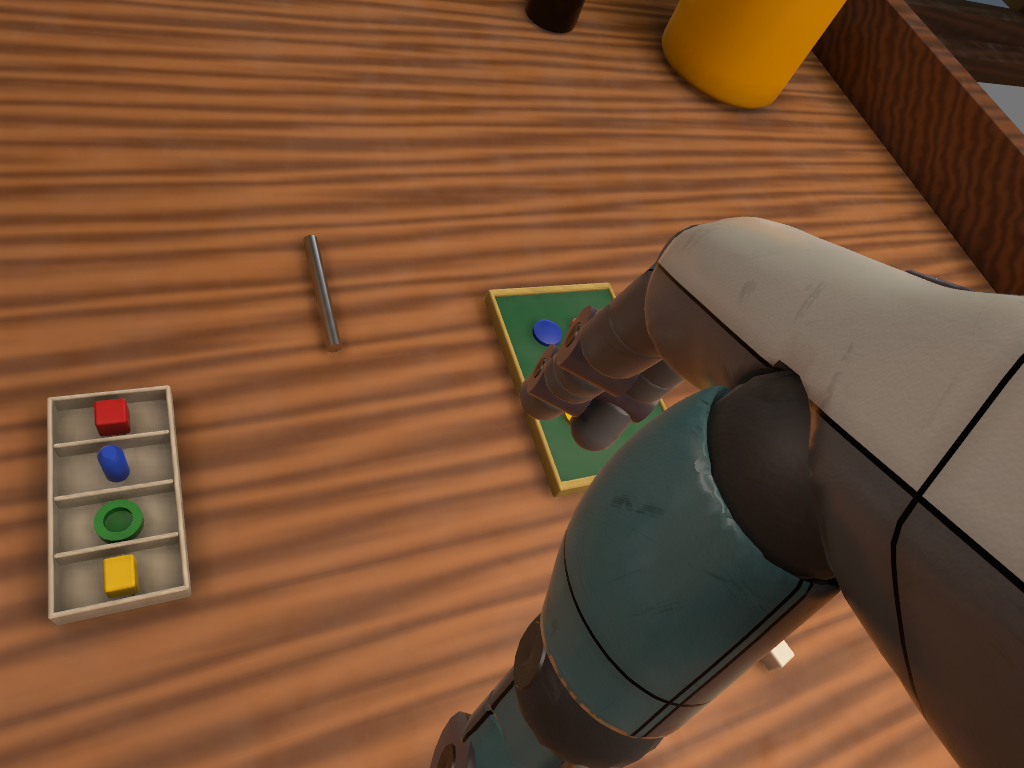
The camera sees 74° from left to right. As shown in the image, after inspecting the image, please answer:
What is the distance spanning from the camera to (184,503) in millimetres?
438

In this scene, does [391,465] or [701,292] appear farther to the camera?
[391,465]

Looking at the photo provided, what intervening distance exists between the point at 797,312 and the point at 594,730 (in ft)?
0.249

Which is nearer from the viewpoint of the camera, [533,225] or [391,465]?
[391,465]

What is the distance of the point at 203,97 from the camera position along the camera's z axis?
62.7 cm

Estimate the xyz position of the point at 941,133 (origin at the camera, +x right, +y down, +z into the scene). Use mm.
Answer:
(571, -333, 904)

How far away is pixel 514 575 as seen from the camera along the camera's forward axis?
0.479m

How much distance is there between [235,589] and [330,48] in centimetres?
56.7

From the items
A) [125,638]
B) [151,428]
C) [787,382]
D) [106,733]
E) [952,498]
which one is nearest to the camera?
[952,498]

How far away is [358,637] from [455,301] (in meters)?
0.288

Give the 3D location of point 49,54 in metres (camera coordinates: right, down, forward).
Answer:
(-0.407, -0.290, 0.598)

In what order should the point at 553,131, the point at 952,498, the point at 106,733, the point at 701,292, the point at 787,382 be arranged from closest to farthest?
the point at 952,498, the point at 787,382, the point at 701,292, the point at 106,733, the point at 553,131

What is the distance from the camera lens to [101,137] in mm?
568

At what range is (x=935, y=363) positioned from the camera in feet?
0.254

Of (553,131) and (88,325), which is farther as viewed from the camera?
(553,131)

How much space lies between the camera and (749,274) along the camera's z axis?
11.5 cm

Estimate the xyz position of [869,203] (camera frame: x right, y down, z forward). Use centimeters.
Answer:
(46.6, -23.5, 88.6)

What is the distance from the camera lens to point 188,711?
38.1 cm

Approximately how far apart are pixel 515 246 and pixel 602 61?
37.4 centimetres

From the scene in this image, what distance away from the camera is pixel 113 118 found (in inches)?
22.94

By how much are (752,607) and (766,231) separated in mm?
71

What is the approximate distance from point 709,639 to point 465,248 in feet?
1.832

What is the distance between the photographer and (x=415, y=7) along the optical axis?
805mm
